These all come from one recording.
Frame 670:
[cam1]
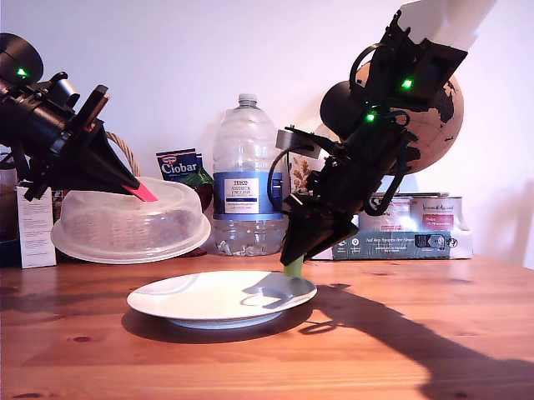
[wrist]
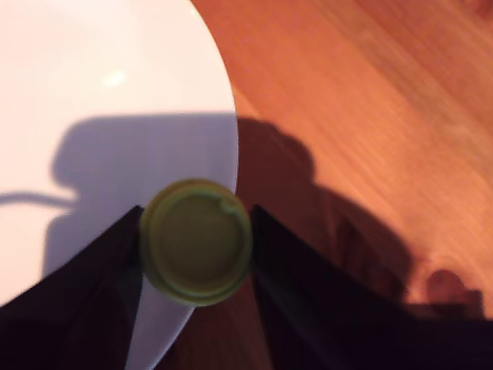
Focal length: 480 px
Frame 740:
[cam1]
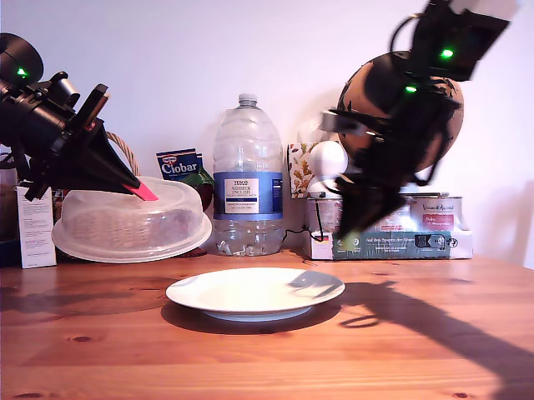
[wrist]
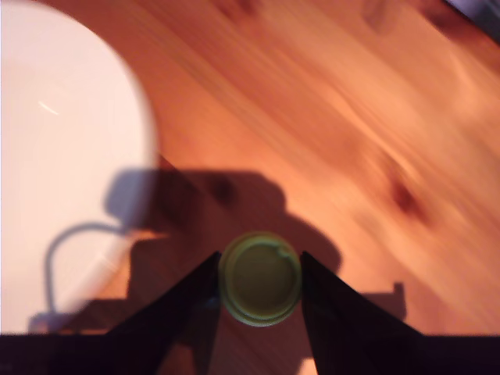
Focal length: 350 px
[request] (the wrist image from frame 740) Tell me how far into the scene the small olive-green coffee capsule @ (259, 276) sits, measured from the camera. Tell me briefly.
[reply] 11.5 centimeters or so.
